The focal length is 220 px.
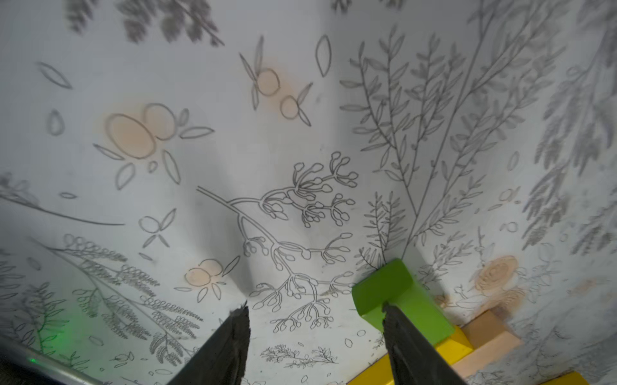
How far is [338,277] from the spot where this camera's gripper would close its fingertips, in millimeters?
22

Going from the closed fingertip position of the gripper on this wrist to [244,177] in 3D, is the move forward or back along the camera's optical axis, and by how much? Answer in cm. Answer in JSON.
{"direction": "back", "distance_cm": 1.9}

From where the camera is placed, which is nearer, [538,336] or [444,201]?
[444,201]

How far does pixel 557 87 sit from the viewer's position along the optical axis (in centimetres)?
7.9

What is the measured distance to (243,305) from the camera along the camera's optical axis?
0.353ft

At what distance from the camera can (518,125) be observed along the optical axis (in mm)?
84

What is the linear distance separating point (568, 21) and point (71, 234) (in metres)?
0.178

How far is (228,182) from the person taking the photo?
0.250 ft

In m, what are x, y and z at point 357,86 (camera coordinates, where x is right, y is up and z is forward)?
(0.014, 0.032, 0.068)

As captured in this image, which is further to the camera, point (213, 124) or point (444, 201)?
point (444, 201)

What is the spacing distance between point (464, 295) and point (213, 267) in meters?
0.147

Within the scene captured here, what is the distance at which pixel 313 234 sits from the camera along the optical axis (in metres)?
0.093

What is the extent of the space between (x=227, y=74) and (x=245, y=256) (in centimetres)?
6.5

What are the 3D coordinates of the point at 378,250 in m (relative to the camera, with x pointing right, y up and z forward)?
(0.032, -0.025, 0.105)

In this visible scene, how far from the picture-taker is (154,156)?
6.8cm

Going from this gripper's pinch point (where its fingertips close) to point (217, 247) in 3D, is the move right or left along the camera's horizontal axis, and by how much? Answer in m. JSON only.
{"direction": "left", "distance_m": 0.039}

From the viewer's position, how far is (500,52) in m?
0.070

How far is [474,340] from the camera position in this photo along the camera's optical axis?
0.146 metres

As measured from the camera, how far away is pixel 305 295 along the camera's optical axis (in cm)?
11.2

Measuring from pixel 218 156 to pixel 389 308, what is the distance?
87mm

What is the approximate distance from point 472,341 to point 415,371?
125mm

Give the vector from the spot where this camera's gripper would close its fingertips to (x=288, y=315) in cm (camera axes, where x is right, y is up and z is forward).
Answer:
(-1.2, -1.1, 2.2)

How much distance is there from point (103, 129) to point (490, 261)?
7.11 inches

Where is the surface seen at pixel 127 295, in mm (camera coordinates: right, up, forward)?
(-79, -41, 93)

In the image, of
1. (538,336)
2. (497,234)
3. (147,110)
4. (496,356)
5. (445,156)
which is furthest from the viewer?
(538,336)

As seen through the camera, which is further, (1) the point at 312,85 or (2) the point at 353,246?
(2) the point at 353,246

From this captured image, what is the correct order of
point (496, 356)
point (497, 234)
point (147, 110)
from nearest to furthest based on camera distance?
1. point (147, 110)
2. point (497, 234)
3. point (496, 356)
